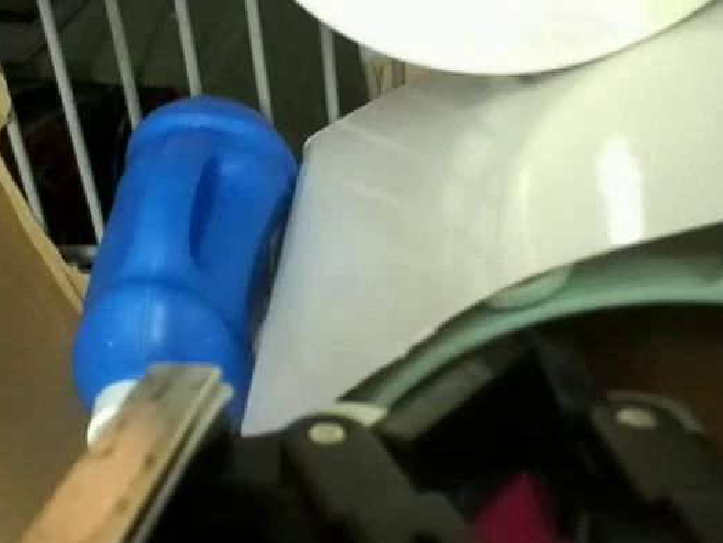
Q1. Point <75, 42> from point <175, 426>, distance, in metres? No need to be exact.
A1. 0.20

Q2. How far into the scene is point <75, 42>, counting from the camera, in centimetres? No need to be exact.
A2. 30

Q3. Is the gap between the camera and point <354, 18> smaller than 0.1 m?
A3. No

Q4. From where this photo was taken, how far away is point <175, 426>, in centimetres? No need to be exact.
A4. 12

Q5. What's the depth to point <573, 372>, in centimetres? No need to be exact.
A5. 14

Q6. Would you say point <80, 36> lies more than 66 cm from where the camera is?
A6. No

